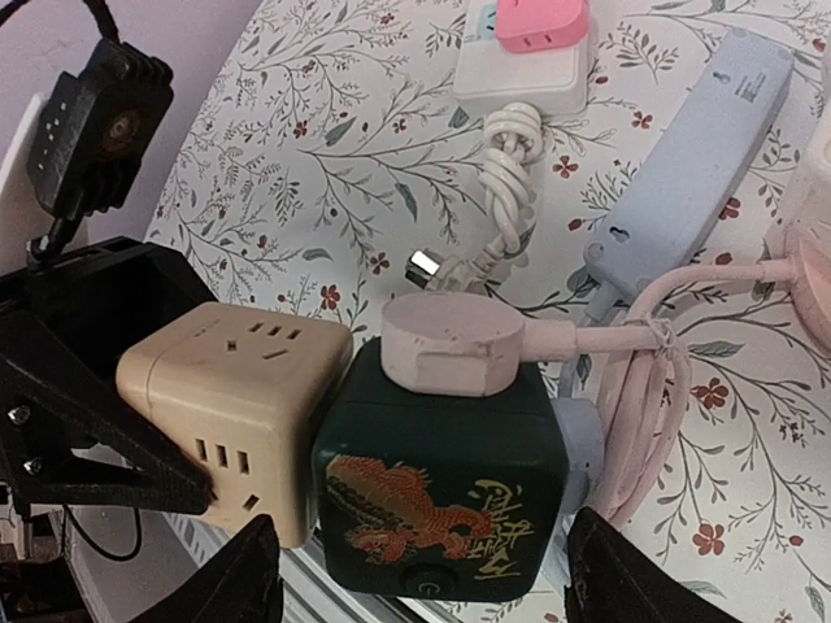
To approach the pink adapter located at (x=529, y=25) from its side facing toward the gripper, should you come in from the left or right, in the camera's view?
A. right B. left
B
A curtain is lowered over the photo from its top edge. Which of the pink adapter or the dark green socket block located at (x=439, y=487) gets covered first?
A. the dark green socket block B. the pink adapter
B
If the pink adapter were moved to exactly where the dark green socket block located at (x=439, y=487) is, would it look bigger in the photo?
A. no B. yes
B
